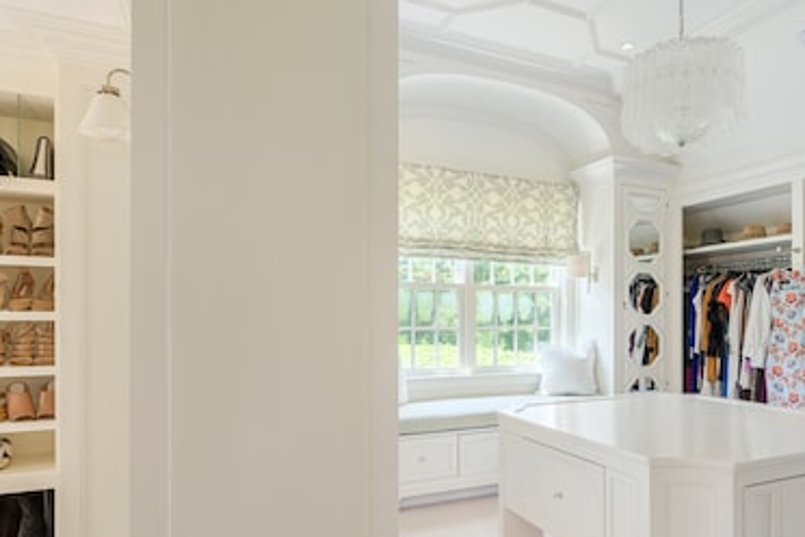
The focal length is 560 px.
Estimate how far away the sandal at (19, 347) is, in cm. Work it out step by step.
Opposite edges: (22, 324), (20, 366)
Physical span across the view ≈ 17.3 cm
Span in the image = √((22 − 20)² + (366 − 324)²) = 42 px
Depth = focal length × physical span / span in the image = 560 × 17.3 / 42 = 230.7 cm
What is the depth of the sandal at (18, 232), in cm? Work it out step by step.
Opposite edges: (19, 204), (19, 255)
Physical span across the view ≈ 21.3 cm
Span in the image = 255 − 204 = 51 px
Depth = focal length × physical span / span in the image = 560 × 21.3 / 51 = 233.9 cm
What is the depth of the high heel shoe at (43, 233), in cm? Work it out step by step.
Opposite edges: (42, 205), (42, 255)
Physical span across the view ≈ 20.8 cm
Span in the image = 255 − 205 = 50 px
Depth = focal length × physical span / span in the image = 560 × 20.8 / 50 = 233.0 cm
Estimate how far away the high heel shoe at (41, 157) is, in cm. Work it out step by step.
Opposite edges: (44, 135), (40, 179)
Physical span across the view ≈ 18.1 cm
Span in the image = √((44 − 40)² + (179 − 135)²) = 44 px
Depth = focal length × physical span / span in the image = 560 × 18.1 / 44 = 230.4 cm
